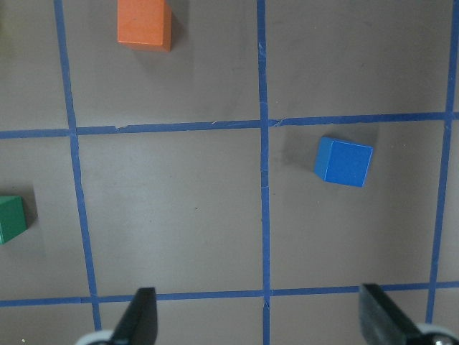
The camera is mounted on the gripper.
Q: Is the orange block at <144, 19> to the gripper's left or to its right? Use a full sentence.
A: The lateral correction needed for the orange block at <144, 19> is to the left.
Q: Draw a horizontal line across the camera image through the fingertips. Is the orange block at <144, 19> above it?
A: Yes.
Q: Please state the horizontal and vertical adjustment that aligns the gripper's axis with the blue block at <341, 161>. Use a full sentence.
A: The in-plane displacement from the gripper axis to the blue block at <341, 161> amounts to 5 inches to the right and 2 inches up.
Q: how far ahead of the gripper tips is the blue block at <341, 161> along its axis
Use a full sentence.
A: Depth-wise, along the approach, the blue block at <341, 161> lies in front of the fingers by 9 inches.
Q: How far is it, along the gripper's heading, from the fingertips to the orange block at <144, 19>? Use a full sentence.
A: The remaining forward travel before the fingers are even with the orange block at <144, 19> is 8 inches.
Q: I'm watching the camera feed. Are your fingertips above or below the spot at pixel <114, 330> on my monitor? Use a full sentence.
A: In the camera image, the fingertips are above the spot at pixel <114, 330>.
